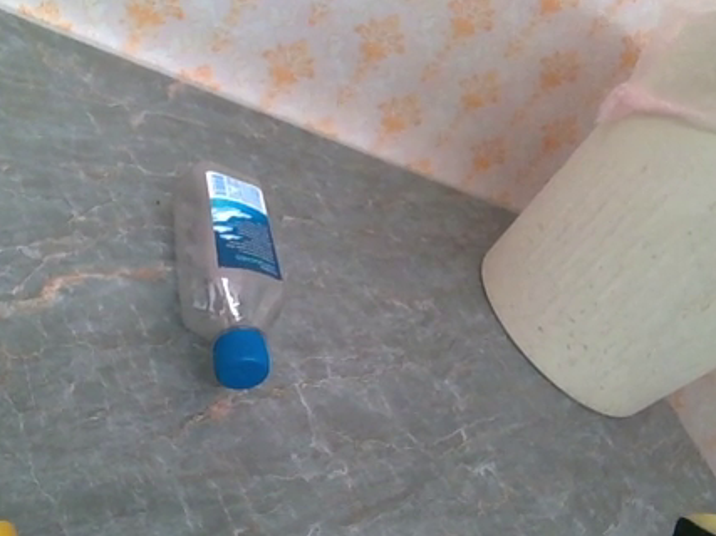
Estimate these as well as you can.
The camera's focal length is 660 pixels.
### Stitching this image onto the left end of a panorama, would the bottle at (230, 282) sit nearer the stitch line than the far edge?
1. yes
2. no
2.

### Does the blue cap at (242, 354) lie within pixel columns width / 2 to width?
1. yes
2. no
2.

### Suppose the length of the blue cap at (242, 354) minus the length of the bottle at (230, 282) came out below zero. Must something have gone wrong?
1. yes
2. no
2.

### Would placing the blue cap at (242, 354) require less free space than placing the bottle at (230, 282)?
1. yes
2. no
1.

